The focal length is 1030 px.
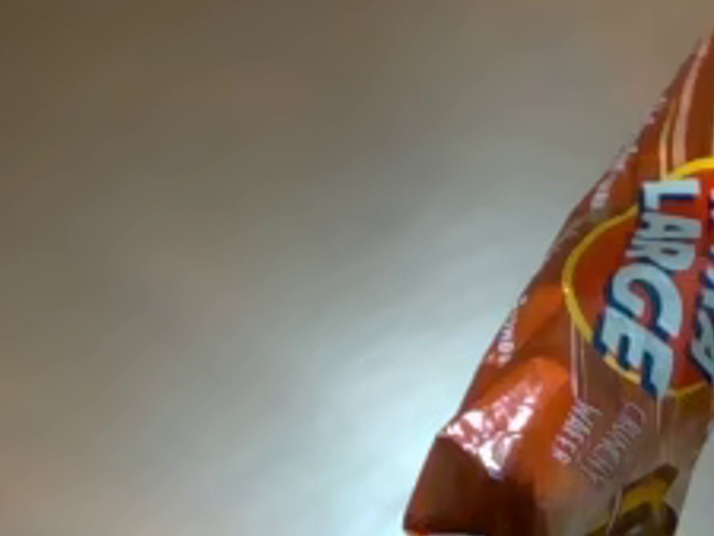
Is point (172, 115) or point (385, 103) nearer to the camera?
point (385, 103)

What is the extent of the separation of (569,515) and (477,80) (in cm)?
16.7

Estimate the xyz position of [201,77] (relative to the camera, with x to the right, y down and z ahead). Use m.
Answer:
(-0.040, -0.050, 0.280)

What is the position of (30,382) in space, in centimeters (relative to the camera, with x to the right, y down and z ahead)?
(-9.7, 3.5, 32.9)

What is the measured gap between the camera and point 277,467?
11.50 inches

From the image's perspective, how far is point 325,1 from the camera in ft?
0.851

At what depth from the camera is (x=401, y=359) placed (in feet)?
0.877

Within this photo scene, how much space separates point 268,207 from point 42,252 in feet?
0.260

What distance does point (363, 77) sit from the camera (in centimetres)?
25.8

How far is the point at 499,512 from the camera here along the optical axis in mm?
91

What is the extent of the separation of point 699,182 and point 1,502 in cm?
29.1

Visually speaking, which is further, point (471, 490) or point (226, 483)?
point (226, 483)

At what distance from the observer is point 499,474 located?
9.3 centimetres

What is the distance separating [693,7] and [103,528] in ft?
0.753

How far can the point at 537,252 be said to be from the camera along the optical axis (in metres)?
0.244

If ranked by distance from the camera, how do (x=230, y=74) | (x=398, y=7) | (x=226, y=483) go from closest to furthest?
(x=398, y=7) < (x=230, y=74) < (x=226, y=483)

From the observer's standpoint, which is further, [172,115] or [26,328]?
[26,328]

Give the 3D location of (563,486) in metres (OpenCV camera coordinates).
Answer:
(0.019, 0.020, 0.092)

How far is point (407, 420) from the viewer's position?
27.0 cm

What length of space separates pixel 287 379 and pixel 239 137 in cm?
6.6

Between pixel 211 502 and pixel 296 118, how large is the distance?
0.115 m

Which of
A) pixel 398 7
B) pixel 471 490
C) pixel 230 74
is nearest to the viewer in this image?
pixel 471 490

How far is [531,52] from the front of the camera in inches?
9.30
